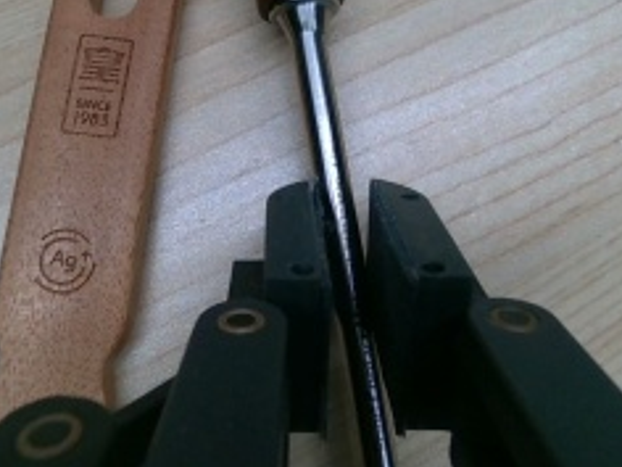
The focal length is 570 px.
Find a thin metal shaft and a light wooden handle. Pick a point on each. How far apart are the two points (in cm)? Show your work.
Thin metal shaft: at (322, 120), depth ≈ 9.3 cm
Light wooden handle: at (85, 146), depth ≈ 10.7 cm
Offset in the image plane ≈ 4.4 cm
Depth offset = 10.7 − 9.3 = 1.4 cm
Total distance = √(offset in the image plane² + depth offset²) = √(4.4² + 1.4²) = 4.6 cm
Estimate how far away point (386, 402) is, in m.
0.088
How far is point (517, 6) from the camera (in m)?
0.124
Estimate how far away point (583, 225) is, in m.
0.117
